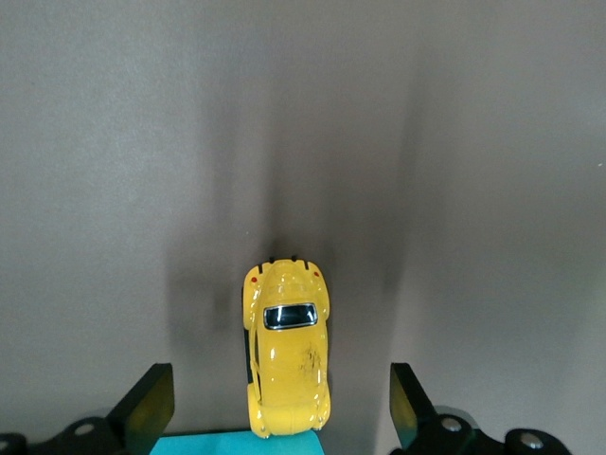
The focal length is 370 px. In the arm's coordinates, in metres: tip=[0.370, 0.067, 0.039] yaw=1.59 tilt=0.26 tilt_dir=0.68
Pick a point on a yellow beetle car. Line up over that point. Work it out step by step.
Yellow beetle car: at (285, 294)
Spot straight below the gripper: (278, 346)
Gap right in the picture ≈ 0.005 m
Gap up in the picture ≈ 0.024 m
Picture right, in the arm's axes = (cos(yaw), sin(yaw)) = (cos(1.59), sin(1.59)) = (-0.019, 1.000)
Picture up, in the arm's axes = (-sin(yaw), cos(yaw)) = (-1.000, -0.019)
Move = gap right · picture right + gap up · picture up = 0.005 · (-0.019, 1.000) + 0.024 · (-1.000, -0.019) = (-0.024, 0.005) m
New position = tip + move = (0.370, 0.067) + (-0.024, 0.005) = (0.346, 0.072) m
Length of the move = √((-0.024)² + 0.005²) = 0.025 m
Lined up before moving (within 0.02 m)? 0.025 ≥ 0.02, so no
